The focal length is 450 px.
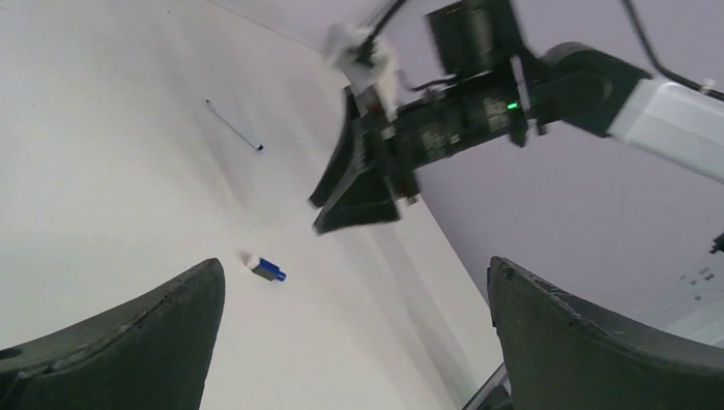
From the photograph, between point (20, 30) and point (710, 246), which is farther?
point (710, 246)

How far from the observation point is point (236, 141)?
0.531 m

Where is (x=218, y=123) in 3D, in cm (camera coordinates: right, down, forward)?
(-17.0, -9.6, 52.5)

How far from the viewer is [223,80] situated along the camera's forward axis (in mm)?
592

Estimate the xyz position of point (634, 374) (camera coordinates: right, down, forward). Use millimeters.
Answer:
(43, 27, 69)

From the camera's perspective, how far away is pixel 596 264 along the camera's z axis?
778 mm

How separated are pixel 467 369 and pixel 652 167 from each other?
0.457 meters

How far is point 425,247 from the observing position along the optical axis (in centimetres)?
76.0

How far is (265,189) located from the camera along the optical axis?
520mm

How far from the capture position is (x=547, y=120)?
1.160 ft

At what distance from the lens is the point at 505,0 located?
0.336 metres

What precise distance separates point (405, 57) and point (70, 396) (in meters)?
0.965

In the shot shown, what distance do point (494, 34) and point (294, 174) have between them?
32.1cm

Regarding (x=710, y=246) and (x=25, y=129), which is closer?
(x=25, y=129)

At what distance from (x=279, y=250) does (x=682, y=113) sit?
37.9 centimetres

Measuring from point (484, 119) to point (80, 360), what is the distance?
341mm

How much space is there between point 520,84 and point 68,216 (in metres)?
0.355

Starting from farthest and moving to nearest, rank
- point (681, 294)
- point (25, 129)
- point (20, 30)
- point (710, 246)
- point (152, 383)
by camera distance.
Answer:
point (710, 246), point (681, 294), point (20, 30), point (25, 129), point (152, 383)

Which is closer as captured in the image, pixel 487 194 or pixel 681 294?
pixel 681 294

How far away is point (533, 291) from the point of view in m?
0.111

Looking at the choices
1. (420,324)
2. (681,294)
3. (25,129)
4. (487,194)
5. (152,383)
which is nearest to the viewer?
(152,383)

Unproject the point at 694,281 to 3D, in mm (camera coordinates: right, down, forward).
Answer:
(322, 74, 426)

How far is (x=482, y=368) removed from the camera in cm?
66.2
